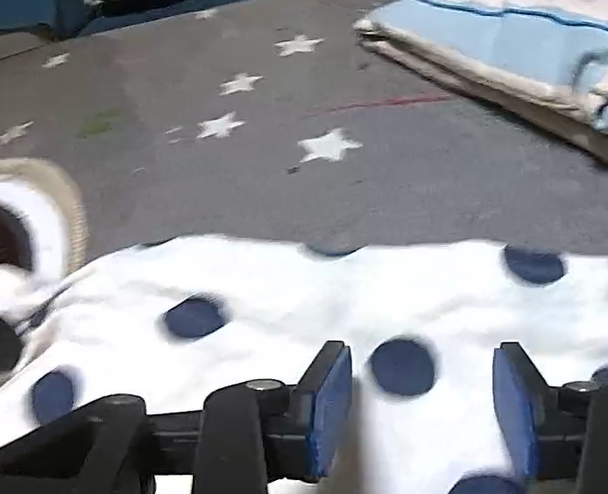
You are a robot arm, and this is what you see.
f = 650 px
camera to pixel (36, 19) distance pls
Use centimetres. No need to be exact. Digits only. 134
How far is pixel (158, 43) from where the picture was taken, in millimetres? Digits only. 459
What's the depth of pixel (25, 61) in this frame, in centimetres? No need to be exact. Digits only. 52
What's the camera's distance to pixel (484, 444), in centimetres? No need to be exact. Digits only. 15
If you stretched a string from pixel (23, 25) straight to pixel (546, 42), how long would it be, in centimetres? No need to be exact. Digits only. 139
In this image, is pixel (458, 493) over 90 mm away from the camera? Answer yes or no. Yes.
